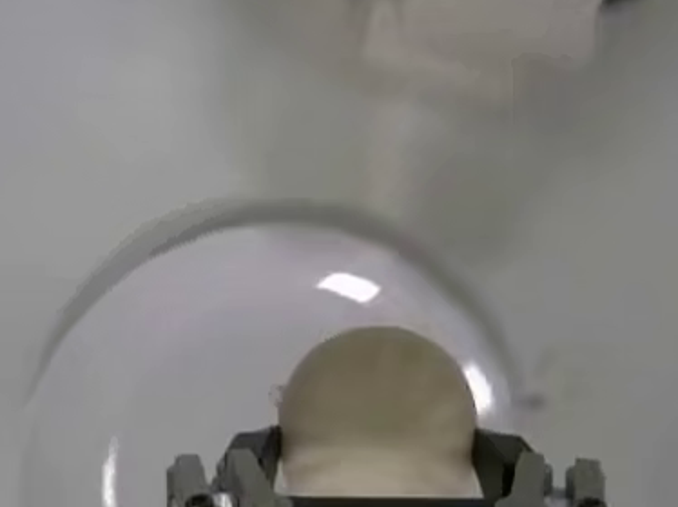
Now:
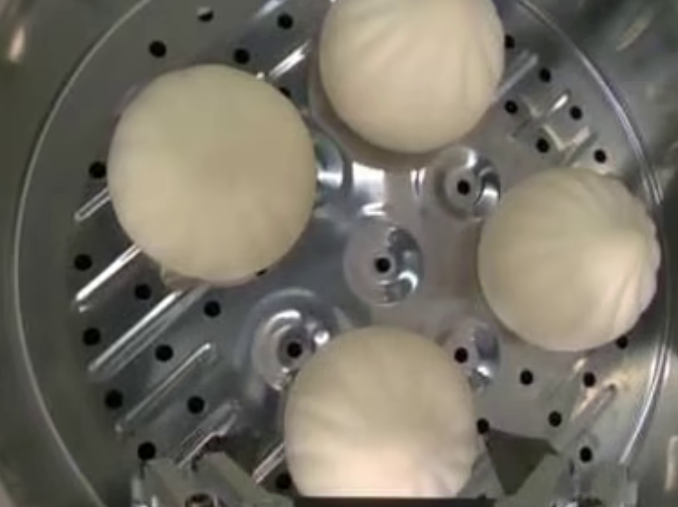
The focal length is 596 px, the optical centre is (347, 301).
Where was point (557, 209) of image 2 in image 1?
out of view
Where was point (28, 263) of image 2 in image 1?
out of view
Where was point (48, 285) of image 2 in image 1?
out of view
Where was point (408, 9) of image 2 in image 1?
out of view
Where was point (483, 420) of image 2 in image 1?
out of view
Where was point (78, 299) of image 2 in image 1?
out of view
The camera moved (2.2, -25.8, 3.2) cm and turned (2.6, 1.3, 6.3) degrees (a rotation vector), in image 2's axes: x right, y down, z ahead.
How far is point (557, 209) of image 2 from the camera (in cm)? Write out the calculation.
Match in image 1: out of view, so can't triangulate
Depth by eye ≈ 22.2 cm
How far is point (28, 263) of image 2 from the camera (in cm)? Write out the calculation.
Match in image 1: out of view, so can't triangulate
Depth by eye ≈ 21.3 cm
